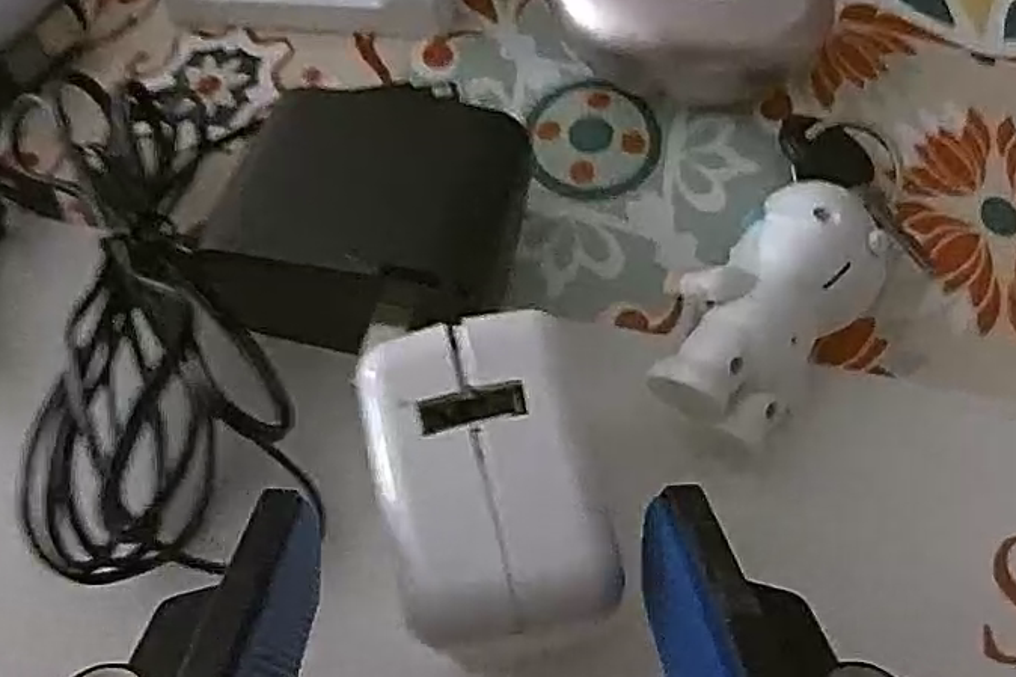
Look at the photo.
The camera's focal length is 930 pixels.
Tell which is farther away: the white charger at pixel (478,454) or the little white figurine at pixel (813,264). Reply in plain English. I'd go with the little white figurine.
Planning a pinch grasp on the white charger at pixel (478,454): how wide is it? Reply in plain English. 2.7 cm wide.
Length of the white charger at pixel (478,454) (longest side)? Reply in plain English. Approximately 4.4 cm.
